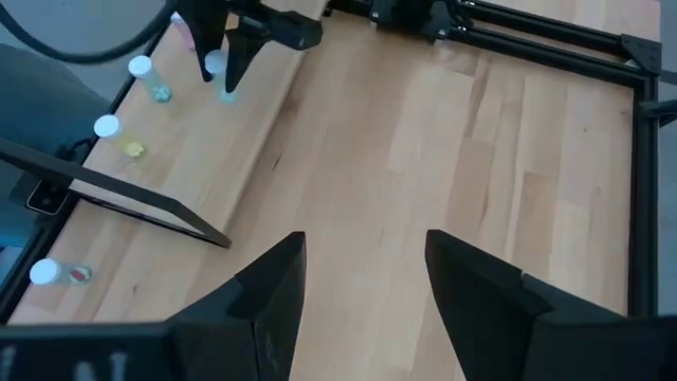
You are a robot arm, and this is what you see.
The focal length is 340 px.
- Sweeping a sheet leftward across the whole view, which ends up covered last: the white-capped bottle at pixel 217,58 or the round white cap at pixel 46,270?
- the round white cap
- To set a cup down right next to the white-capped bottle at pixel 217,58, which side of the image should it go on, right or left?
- left
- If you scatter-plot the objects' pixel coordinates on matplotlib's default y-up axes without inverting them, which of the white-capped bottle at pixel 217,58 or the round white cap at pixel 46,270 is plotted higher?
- the round white cap
